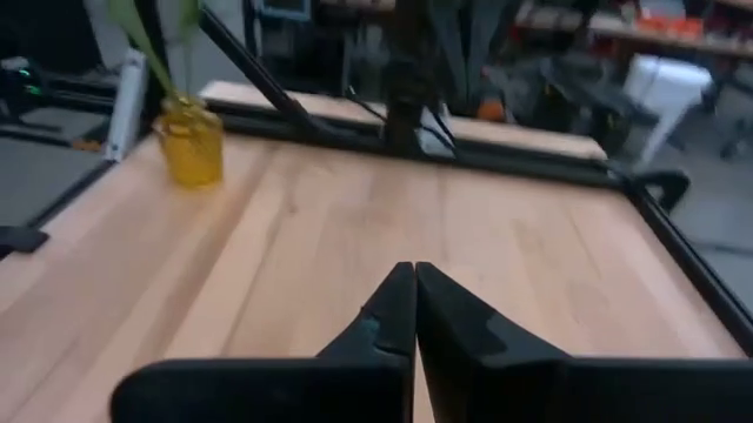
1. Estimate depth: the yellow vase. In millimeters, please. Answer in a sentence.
The camera's distance to the yellow vase comes out to 431 mm.
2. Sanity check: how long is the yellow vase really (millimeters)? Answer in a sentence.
The true length of the yellow vase, not its pixel size, is 104 mm.
